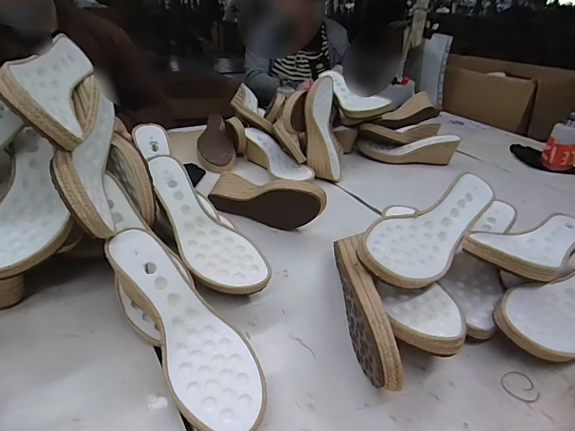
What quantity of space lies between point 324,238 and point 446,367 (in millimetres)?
271

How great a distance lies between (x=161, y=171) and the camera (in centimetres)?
51.3

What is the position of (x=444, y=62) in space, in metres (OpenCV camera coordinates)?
(0.529, -0.517, 1.244)

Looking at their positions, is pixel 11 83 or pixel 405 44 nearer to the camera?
pixel 11 83

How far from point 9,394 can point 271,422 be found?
25.2 centimetres

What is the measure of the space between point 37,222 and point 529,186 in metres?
0.91

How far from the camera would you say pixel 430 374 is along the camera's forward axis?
391 mm

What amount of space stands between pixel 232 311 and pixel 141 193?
0.621ft

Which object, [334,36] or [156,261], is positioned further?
[334,36]

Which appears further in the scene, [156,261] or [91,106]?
[91,106]

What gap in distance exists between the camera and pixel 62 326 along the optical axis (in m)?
0.42

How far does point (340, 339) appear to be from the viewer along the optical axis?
1.398ft

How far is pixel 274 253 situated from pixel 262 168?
0.33 meters

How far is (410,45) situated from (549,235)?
3.345 feet

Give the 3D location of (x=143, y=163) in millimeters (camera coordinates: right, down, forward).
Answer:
(-187, -68, 477)

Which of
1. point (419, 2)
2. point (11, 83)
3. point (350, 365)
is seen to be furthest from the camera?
point (419, 2)

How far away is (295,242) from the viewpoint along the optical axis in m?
0.60

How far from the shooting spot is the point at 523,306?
42.2 centimetres

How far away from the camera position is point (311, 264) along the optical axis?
549mm

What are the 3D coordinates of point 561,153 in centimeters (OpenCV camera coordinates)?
(64.4, -14.6, 86.7)

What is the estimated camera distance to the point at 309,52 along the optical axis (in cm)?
141.8

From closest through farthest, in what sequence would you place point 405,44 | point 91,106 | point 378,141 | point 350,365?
point 350,365 < point 91,106 < point 378,141 < point 405,44

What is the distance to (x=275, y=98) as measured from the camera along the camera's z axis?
844 millimetres
